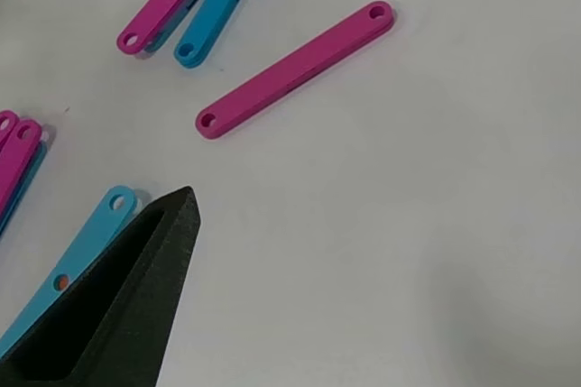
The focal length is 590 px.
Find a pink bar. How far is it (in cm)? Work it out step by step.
Location: (347, 37)
Edges: (199, 130), (392, 8)
Span in pixels = sqrt((392 - 199)^2 + (130 - 8)^2) = 228 px
Physical span ≈ 12.8 cm
Depth = focal length * physical span / span in pixels = 590 * 12.8 / 228 = 33.1 cm
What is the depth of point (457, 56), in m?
0.316
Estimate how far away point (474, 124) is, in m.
0.298
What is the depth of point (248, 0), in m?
0.366
